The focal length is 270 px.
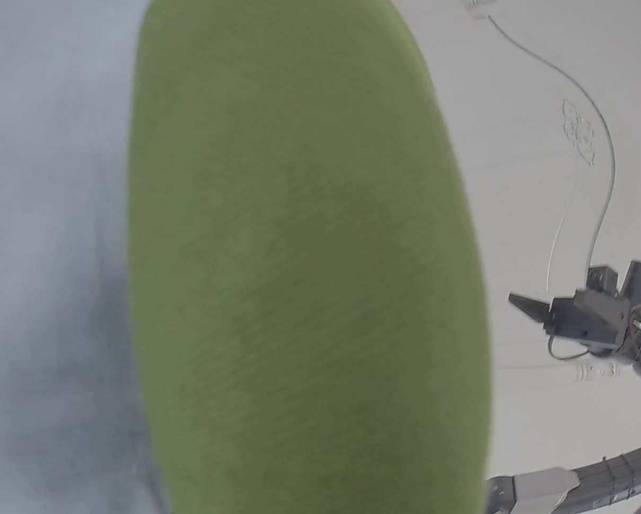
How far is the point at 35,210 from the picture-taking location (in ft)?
0.209

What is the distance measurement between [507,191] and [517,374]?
0.541 metres

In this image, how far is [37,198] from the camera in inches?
2.55

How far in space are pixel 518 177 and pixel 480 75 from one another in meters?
0.405

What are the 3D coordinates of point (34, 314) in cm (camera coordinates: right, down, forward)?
(-9.3, 1.7, 5.9)

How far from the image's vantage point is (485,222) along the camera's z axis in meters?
0.784

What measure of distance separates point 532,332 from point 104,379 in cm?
94.5

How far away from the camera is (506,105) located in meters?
0.771

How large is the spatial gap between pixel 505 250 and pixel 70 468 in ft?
3.108

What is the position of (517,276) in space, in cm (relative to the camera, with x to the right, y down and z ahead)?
(58.3, 4.8, 72.2)

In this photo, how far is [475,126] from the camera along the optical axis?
0.824 meters

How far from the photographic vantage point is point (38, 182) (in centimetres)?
6.5

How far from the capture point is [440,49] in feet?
2.959

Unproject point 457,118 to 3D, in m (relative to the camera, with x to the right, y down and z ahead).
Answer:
(0.479, -0.477, 0.859)

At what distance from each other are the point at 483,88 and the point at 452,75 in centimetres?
12.9

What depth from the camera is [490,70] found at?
800mm

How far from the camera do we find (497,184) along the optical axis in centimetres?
77.5
